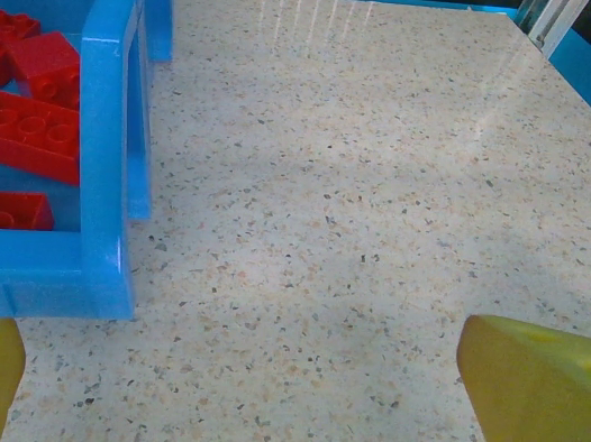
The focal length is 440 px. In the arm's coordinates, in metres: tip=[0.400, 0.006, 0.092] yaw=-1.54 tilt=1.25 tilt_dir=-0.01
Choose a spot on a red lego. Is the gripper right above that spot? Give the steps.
Red lego: pixel (20, 132)
Going straight down, the gripper lands: below the image
Offset right in the image ≈ -0.098 m
Offset up in the image ≈ 0.123 m
Image right, in the arm's axes = (cos(yaw), sin(yaw)) = (cos(-1.54), sin(-1.54)) = (0.031, -1.000)
Image up, in the arm's axes = (-sin(yaw), cos(yaw)) = (1.000, 0.031)
Move = offset right · image right + offset up · image up = -0.098 · (0.031, -1.000) + 0.123 · (1.000, 0.031) = (0.120, 0.102) m
Target = tip + move = (0.400, 0.006) + (0.120, 0.102) = (0.520, 0.108) m
Length of the move = √(0.120² + 0.102²) = 0.157 m
Lined up (within 0.02 m)? 0.157 ≥ 0.02, so no
